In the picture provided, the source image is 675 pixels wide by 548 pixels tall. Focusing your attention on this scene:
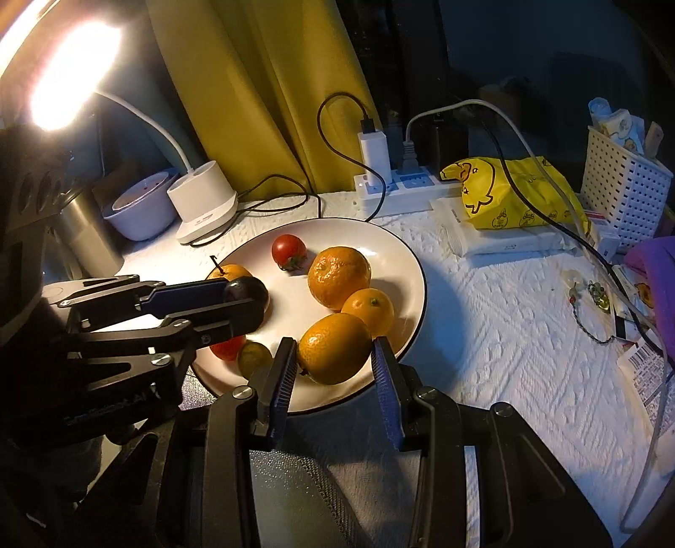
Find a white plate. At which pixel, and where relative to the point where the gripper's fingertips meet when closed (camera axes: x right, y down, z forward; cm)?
[405, 262], offset (5.0, -4.6, 5.4)

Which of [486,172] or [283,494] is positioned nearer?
[283,494]

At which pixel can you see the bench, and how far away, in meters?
[506, 337], 0.144 meters

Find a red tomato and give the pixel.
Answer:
[289, 249]

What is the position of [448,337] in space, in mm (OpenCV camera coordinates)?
(76, 40, 158)

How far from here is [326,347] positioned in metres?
0.11

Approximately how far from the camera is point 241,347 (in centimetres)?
16.3

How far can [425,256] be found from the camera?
21.7cm

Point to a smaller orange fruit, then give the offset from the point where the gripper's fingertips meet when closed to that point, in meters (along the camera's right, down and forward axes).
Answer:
(367,309), offset (0.017, -0.018, 0.012)

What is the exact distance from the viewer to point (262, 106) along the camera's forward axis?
25.6cm

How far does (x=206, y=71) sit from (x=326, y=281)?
300 millimetres

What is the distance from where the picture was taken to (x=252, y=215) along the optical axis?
1.133ft

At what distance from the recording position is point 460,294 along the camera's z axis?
18.0cm

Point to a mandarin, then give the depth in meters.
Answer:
(338, 277), 0.164 meters

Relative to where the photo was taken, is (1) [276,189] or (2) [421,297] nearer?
(2) [421,297]

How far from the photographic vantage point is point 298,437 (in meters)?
0.13

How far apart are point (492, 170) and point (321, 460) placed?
9.68 inches

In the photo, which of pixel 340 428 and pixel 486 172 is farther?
pixel 486 172

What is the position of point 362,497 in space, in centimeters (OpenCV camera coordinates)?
(1.4, 11.4, 9.8)

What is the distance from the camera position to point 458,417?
2.50 inches

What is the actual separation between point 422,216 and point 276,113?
0.713 feet

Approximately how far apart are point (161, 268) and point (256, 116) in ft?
0.76
